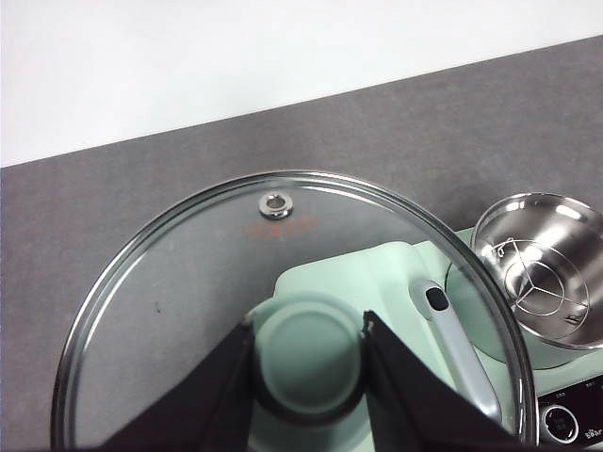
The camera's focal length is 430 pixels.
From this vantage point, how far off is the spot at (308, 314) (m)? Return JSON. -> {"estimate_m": 0.111}
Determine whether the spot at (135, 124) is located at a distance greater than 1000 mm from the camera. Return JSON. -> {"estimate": false}
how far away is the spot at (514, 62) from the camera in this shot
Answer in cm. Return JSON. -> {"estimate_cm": 73.7}
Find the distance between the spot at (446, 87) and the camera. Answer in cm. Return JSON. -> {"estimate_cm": 70.9}
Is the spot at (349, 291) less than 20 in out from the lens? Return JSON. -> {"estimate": true}
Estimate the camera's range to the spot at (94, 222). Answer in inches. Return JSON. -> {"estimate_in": 22.9}
